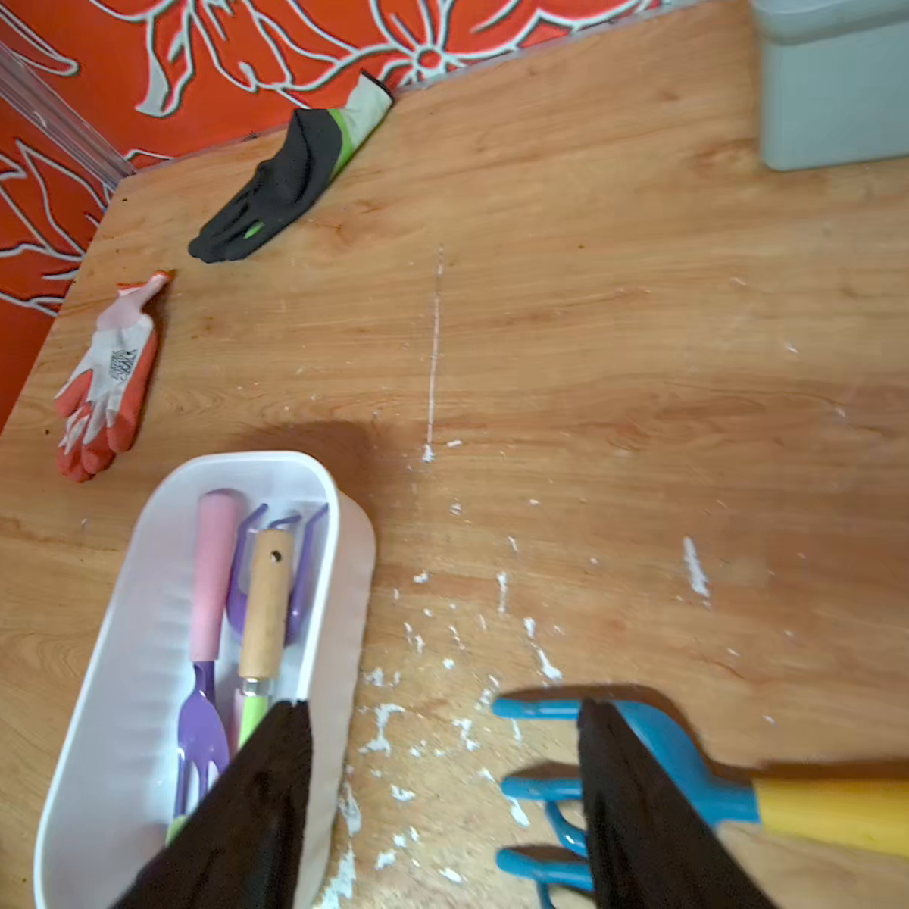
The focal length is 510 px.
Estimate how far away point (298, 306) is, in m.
0.46
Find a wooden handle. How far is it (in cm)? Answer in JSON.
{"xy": [264, 632], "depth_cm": 30.1}
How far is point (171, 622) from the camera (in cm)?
35.5
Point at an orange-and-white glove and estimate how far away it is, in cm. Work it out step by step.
Position in the image: (98, 402)
Opposite edges: (80, 481), (127, 286)
Size in the image = √((127 - 80)² + (481 - 286)²) = 201 px
Real size ≈ 20.3 cm
Depth = focal length × real size / size in the image = 510 × 20.3 / 201 = 51.5 cm
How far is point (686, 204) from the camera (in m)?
0.34
